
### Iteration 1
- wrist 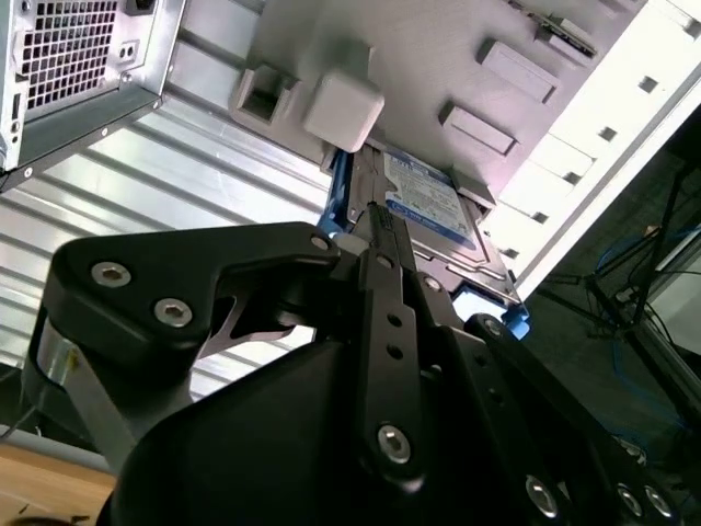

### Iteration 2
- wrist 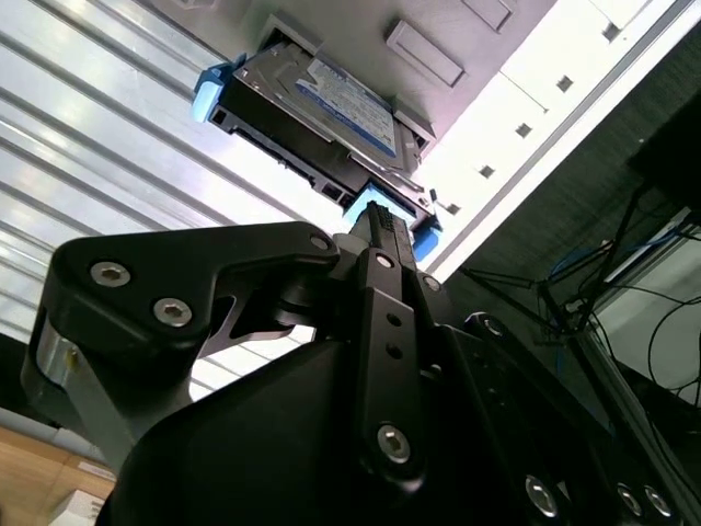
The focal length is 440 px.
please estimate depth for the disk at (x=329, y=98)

216 mm

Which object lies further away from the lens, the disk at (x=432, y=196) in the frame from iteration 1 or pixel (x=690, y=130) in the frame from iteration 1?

pixel (x=690, y=130) in the frame from iteration 1

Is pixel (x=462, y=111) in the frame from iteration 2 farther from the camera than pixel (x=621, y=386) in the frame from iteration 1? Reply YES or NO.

NO

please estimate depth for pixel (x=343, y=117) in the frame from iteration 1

186 mm

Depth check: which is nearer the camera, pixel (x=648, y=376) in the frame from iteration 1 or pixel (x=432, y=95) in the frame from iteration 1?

pixel (x=432, y=95) in the frame from iteration 1

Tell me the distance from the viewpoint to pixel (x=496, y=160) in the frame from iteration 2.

335 mm

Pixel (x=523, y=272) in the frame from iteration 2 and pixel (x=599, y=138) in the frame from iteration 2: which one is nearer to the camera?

pixel (x=599, y=138) in the frame from iteration 2

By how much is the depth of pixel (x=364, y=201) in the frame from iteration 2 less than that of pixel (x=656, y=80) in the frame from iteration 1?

120 mm

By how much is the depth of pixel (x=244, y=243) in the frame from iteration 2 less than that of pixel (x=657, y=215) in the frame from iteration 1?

1126 mm

